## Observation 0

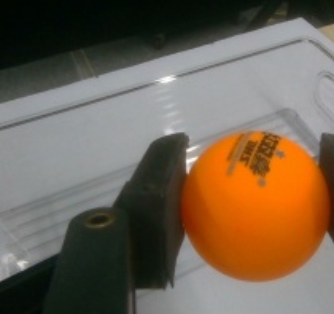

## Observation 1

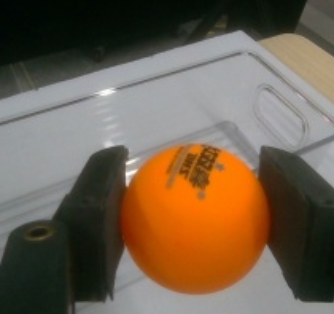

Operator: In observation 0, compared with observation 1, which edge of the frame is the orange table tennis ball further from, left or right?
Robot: left
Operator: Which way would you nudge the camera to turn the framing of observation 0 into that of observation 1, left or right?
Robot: right
